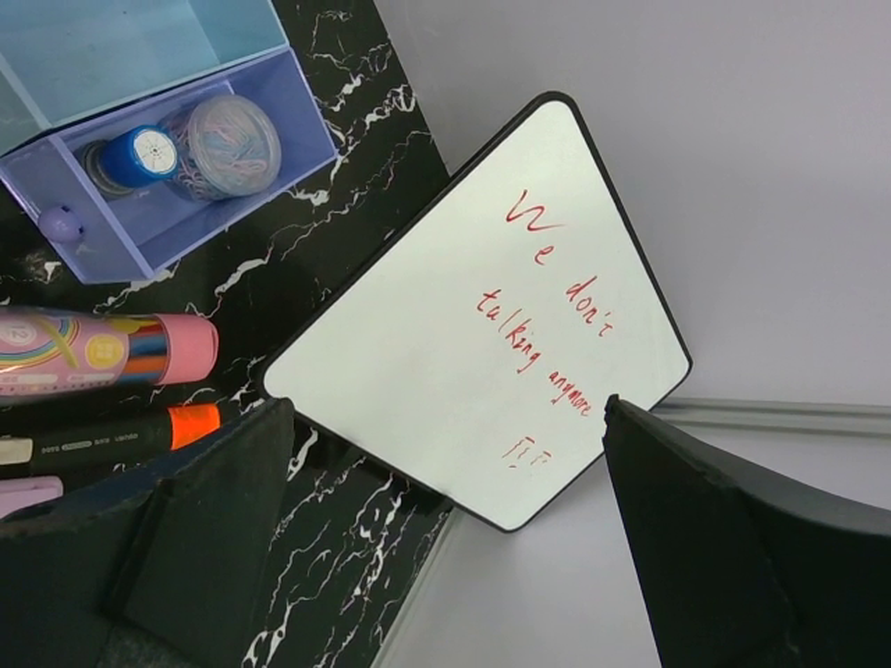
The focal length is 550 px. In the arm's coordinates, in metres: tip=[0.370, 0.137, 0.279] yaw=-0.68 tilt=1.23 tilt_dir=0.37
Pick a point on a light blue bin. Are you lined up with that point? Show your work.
Light blue bin: pixel (78, 59)
Where the gripper would land, going straight down: (66, 400)
Offset right in the image ≈ -0.007 m (measured in the arm's xy plane; from this camera angle, the point appears right of the landing spot)
Offset up in the image ≈ 0.196 m
Image right, in the arm's axes = (cos(yaw), sin(yaw)) = (cos(-0.68), sin(-0.68)) = (0.778, -0.629)
Image up, in the arm's axes = (-sin(yaw), cos(yaw)) = (0.629, 0.778)
Move = offset right × image right + offset up × image up = -0.007 × (0.778, -0.629) + 0.196 × (0.629, 0.778) = (0.118, 0.157) m
New position = tip + move = (0.370, 0.137) + (0.118, 0.157) = (0.488, 0.294) m
Distance to move = √(0.118² + 0.157²) = 0.196 m
Lined up (within 0.02 m)? 0.196 ≥ 0.02, so no
